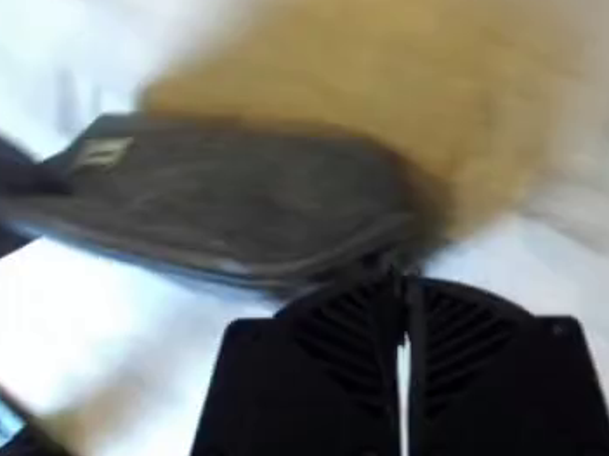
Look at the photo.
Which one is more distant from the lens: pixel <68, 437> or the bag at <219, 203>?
Pixel <68, 437>.
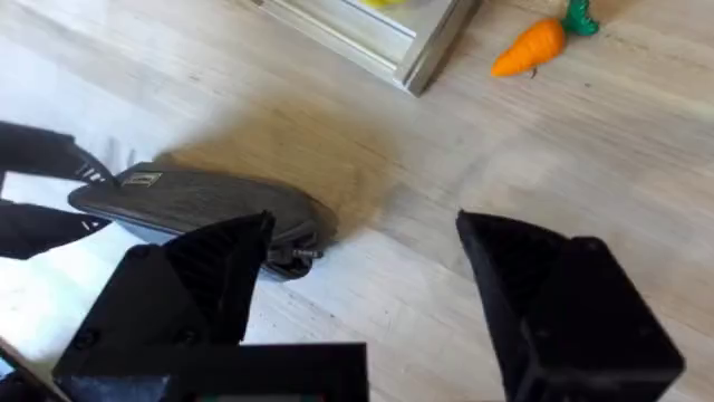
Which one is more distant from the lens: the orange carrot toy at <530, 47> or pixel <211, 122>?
Pixel <211, 122>.
